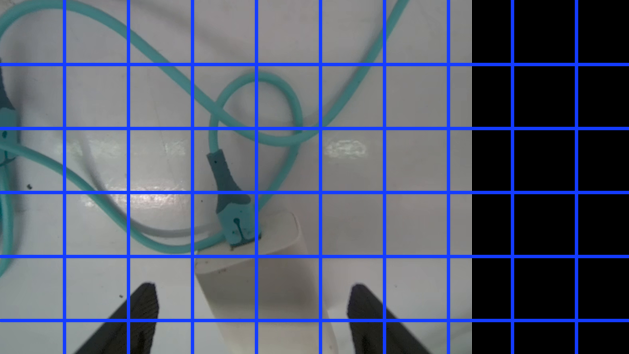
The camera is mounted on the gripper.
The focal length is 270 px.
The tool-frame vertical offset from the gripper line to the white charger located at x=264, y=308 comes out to 1.1 cm down.
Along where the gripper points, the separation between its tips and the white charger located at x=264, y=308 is 0.6 cm.
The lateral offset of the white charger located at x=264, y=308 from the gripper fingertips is 0.4 cm to the right.
